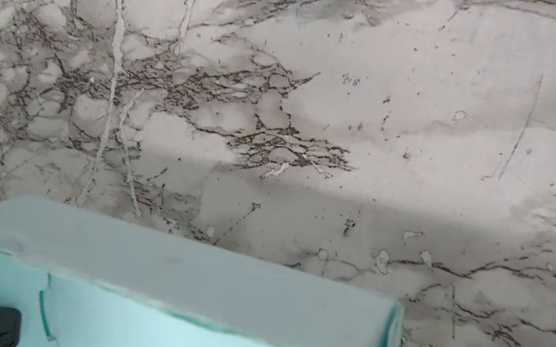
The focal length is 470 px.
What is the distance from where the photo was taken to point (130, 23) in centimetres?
31.5

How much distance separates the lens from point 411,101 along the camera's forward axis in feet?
0.75

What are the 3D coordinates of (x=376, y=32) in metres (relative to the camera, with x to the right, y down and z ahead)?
(0.053, -0.070, 0.253)

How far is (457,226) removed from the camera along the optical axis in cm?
19.8

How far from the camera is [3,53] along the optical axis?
343 mm

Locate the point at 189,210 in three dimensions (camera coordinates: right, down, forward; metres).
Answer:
(-0.046, 0.018, 0.242)

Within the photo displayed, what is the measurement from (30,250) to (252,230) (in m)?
0.10

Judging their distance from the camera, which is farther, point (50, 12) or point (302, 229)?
point (50, 12)

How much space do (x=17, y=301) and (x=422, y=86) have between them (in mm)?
202

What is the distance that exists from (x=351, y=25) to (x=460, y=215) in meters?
0.12

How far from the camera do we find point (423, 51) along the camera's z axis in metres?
0.24

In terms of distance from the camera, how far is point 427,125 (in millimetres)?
221

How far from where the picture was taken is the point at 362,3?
0.866ft

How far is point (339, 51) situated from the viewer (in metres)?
0.26

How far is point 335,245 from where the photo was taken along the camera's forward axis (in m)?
0.21

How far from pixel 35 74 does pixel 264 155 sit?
18.4 cm

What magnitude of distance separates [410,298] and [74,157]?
206 mm

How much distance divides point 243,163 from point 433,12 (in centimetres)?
12.5

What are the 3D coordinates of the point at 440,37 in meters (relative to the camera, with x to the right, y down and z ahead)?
(0.084, -0.065, 0.239)
